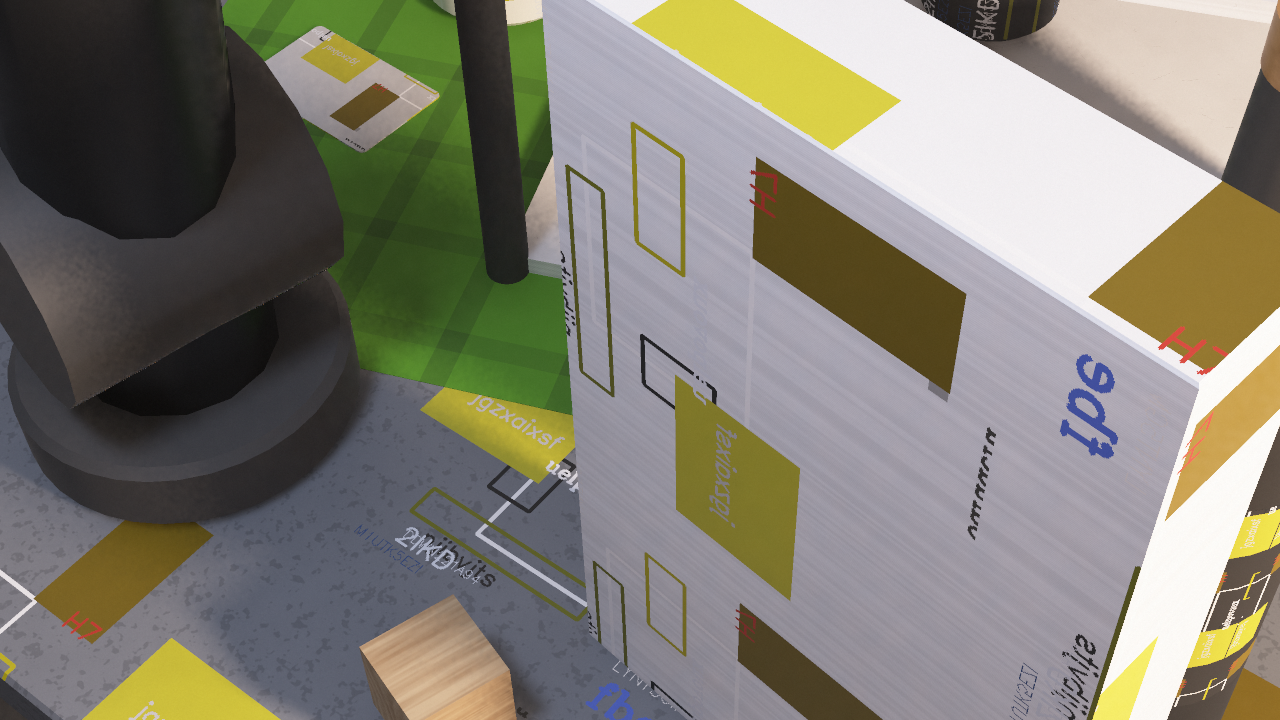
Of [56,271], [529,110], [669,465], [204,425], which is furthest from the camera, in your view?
[529,110]

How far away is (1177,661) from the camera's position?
19.63 inches

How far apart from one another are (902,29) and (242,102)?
0.985 ft

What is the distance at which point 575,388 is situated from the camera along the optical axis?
57.7 centimetres

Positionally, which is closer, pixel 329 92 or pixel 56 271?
pixel 56 271

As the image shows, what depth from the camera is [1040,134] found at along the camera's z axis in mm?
413

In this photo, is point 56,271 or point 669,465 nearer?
point 669,465

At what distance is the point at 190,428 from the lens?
27.99 inches

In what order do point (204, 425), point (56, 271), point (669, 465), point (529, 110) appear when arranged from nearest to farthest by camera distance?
point (669, 465), point (56, 271), point (204, 425), point (529, 110)

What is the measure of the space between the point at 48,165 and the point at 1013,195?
34.4cm

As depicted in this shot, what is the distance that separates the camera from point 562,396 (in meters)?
0.764

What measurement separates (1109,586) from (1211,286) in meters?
0.080

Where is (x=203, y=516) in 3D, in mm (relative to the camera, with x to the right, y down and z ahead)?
(-171, 61, 719)

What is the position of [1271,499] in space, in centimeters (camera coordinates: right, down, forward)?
(18.3, 4.0, 53.1)

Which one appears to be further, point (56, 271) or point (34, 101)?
point (56, 271)

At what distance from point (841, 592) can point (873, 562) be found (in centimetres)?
2.6

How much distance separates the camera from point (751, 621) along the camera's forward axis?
0.576 meters

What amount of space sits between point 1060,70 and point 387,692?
1.497 ft

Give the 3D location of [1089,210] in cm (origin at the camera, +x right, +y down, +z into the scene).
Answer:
(9.7, -3.2, 39.7)

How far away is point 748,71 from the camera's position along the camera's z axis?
1.409 feet

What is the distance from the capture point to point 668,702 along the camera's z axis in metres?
0.666

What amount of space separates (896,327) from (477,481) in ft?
1.101

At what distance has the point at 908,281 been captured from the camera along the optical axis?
1.364ft
